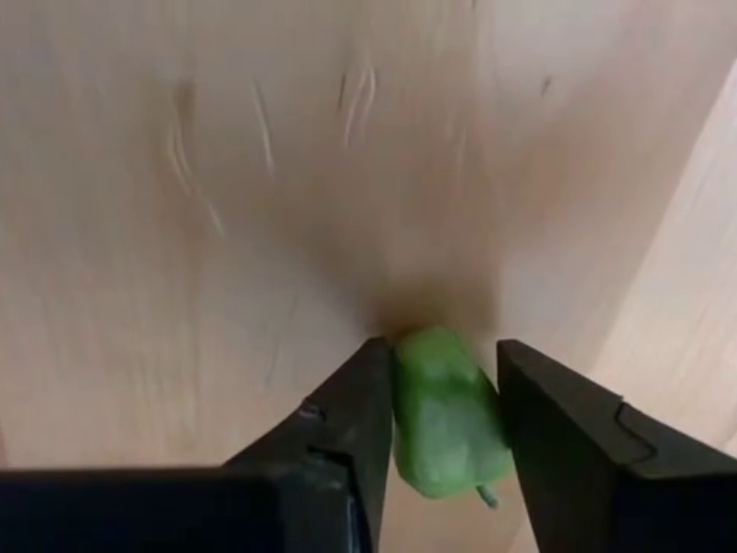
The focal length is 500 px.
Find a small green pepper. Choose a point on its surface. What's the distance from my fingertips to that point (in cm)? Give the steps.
Where the fingertips would meet: at (445, 365), depth ≈ 10.9 cm
Small green pepper: at (450, 443), depth ≈ 10.3 cm
Forward = object depth − fingertip depth = 10.3 − 10.9 = -0.6 cm
Right of the fingertips ≈ 0.1 cm
Down from the fingertips ≈ 1.5 cm
Straight-line distance = √(forward² + right² + down²) = √((-0.6)² + 0.1² + 1.5²) = 1.6 cm
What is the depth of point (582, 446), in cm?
6.6
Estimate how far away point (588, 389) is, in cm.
7.8
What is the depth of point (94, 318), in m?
0.108
